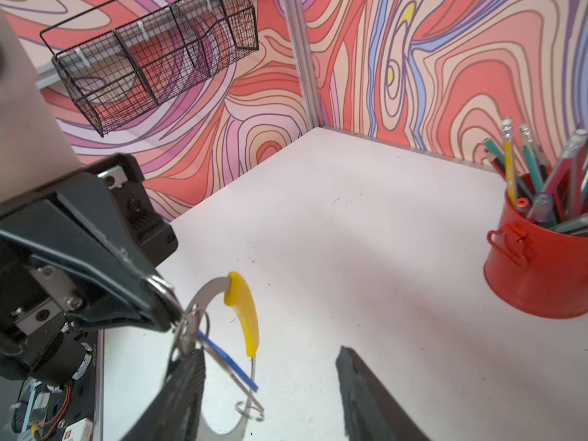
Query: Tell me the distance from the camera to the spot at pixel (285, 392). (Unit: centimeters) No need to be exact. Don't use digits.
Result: Thirty centimetres
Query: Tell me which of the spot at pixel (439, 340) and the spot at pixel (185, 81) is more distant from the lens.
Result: The spot at pixel (185, 81)
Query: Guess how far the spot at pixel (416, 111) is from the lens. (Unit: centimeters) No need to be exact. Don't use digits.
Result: Fifty-seven centimetres
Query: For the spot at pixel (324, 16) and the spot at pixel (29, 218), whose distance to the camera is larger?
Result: The spot at pixel (324, 16)
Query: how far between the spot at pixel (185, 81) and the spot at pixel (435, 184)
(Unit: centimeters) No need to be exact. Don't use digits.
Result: Fifty-seven centimetres
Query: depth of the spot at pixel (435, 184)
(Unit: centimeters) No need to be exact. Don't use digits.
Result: Forty-nine centimetres
